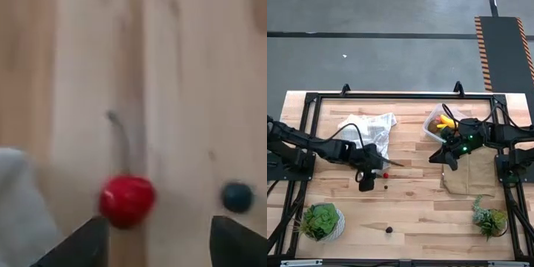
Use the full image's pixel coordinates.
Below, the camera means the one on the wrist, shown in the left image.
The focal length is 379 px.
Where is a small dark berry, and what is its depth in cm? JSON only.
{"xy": [237, 197], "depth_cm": 16.3}
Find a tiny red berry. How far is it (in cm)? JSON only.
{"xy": [126, 199], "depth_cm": 15.0}
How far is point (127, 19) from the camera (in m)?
0.19
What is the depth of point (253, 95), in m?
0.18
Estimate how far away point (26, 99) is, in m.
0.17
